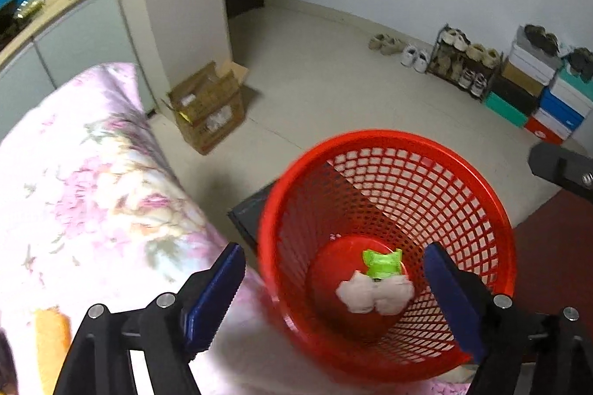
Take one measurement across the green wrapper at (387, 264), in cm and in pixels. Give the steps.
Real size: about 4.8 cm
Edge pixels: (365, 264), (402, 264)
Size in pixels = 402 - 365 = 37 px
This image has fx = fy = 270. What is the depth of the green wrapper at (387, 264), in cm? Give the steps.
Depth = focal length * real size / size in pixels = 270 * 4.8 / 37 = 35.0 cm
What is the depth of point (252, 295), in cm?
15.5
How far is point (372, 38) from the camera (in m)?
1.566
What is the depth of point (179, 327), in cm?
6.1
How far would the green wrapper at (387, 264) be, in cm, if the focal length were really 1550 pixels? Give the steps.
Depth = focal length * real size / size in pixels = 1550 * 4.8 / 37 = 201.1 cm
